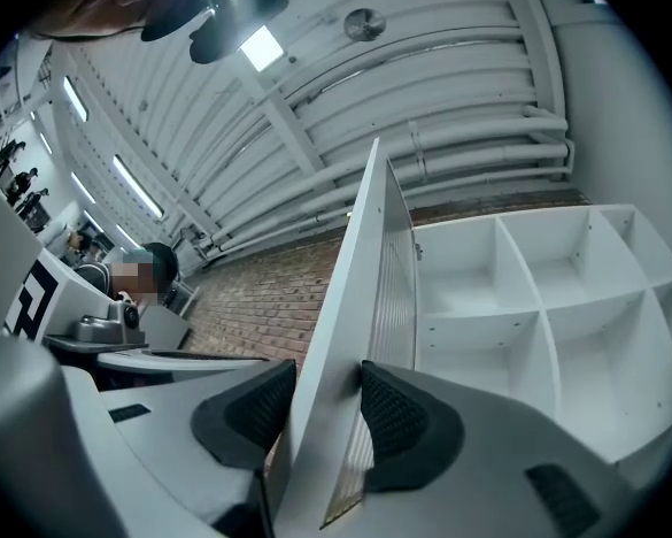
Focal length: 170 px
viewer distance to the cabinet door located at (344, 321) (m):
0.10
